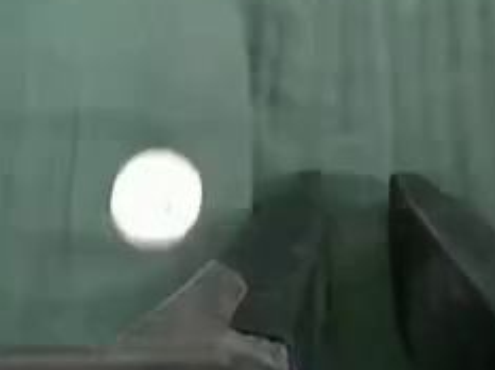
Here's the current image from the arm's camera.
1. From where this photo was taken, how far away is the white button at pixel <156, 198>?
about 0.11 metres
